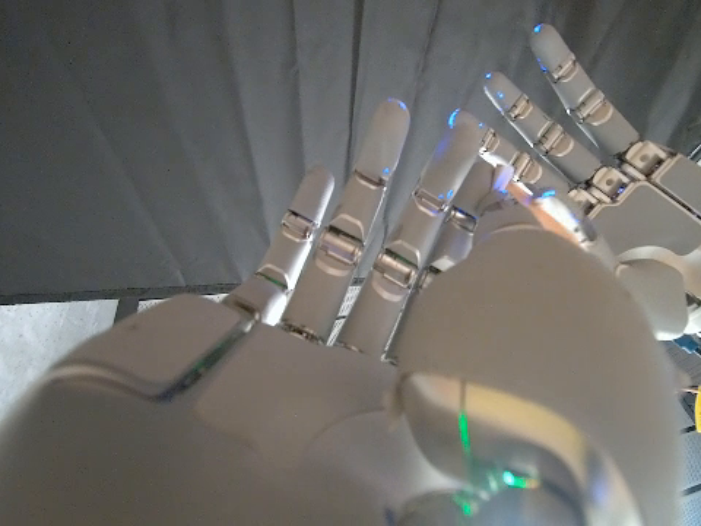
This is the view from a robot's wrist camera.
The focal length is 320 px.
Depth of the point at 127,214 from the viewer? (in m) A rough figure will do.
Roughly 0.63 m.
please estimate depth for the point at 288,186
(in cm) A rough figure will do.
Roughly 62 cm.
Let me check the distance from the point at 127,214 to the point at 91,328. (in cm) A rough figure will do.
Roughly 90 cm.
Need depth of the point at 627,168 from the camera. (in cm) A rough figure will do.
Roughly 20 cm.
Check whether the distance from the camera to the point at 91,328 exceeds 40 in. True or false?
True.
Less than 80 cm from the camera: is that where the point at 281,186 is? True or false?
True.
